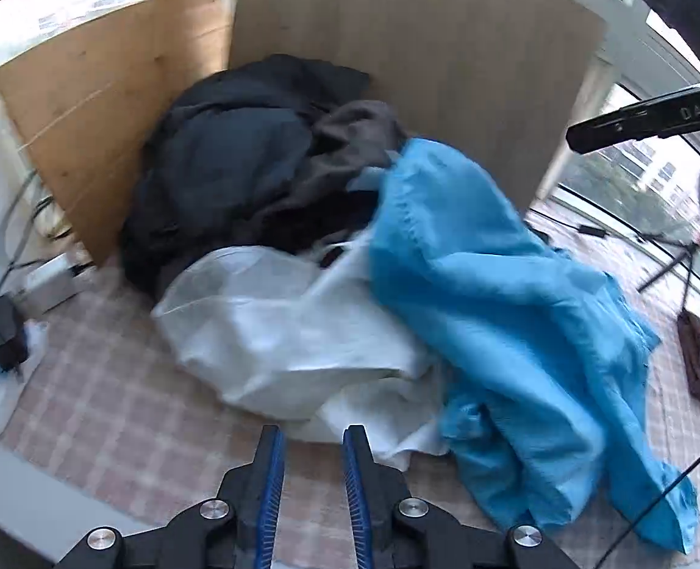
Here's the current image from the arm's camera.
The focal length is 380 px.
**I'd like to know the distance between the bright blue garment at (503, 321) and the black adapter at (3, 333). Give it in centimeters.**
41.7

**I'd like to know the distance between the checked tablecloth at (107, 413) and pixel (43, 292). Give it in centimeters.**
14.8

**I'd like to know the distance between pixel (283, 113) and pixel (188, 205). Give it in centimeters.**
11.5

